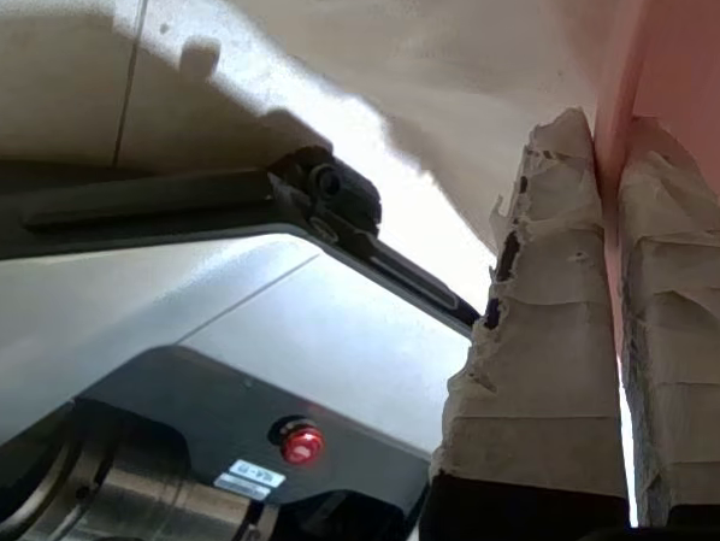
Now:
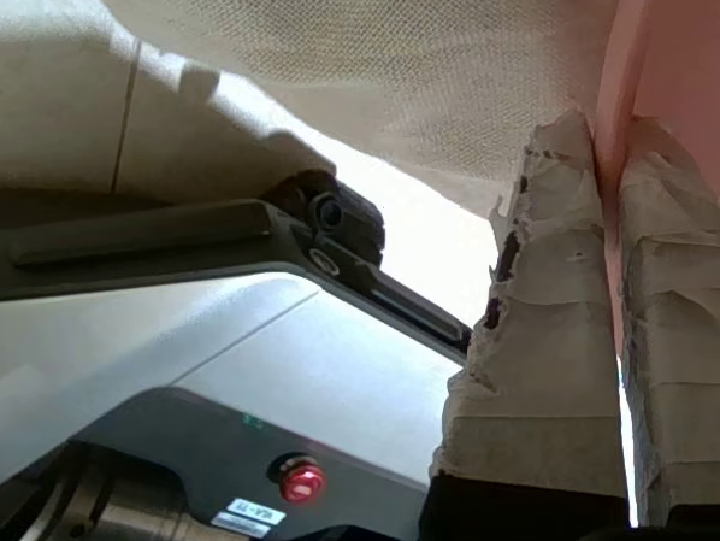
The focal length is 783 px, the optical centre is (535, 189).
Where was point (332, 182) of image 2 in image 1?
[330, 158]
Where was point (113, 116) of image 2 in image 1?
[116, 91]
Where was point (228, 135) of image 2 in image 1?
[226, 113]
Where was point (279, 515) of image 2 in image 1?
[280, 477]
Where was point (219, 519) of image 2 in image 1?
[221, 481]
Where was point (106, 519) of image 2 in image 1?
[110, 483]
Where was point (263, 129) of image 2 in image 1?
[261, 107]
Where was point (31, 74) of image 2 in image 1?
[35, 49]
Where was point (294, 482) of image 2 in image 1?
[294, 444]
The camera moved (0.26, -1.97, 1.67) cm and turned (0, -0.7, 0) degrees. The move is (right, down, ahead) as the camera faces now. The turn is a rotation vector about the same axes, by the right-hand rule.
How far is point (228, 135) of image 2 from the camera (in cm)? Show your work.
In image 1: (226, 113)
Lens distortion: small
Without the rotation = (226, 113) rotated by (0, 0.7, 0) degrees = (237, 113)
Parallax in y = 113 - 135 = -22 px
Pixels from centre = 113 - 189 = -76 px
Depth = (focal length * move down - pixels from centre * move ahead) / parallax = (783 * (-1.97) - (-76) * 1.67) / (-22) = (-1542.51 - (-126.92)) / (-22) = -1415.59 / (-22) = 64.3 cm
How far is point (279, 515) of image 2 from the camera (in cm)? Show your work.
In image 1: (280, 477)
Lens distortion: small
Without the rotation = (280, 477) rotated by (0, 0.7, 0) degrees = (291, 476)
Parallax in y = 476 - 515 = -39 px
Pixels from centre = 476 - 189 = 287 px
Depth = (focal length * move down - pixels from centre * move ahead) / parallax = (783 * (-1.97) - 287 * 1.67) / (-39) = (-1542.51 - 479.29) / (-39) = -2021.8 / (-39) = 51.8 cm
